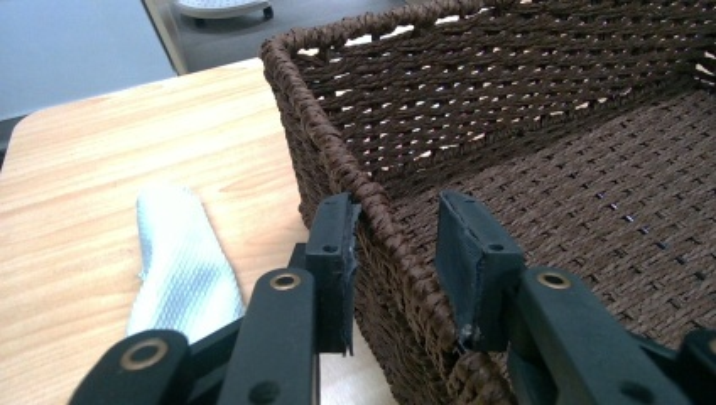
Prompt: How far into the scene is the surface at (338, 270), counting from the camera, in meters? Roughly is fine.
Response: I'd say 0.08 m.

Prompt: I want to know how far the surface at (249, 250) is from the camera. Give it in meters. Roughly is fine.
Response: 0.24 m or so.

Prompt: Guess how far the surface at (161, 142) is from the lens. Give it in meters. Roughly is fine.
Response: The depth is 0.31 m.

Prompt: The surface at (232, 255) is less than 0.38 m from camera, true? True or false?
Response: true

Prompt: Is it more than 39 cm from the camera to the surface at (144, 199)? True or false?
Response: false

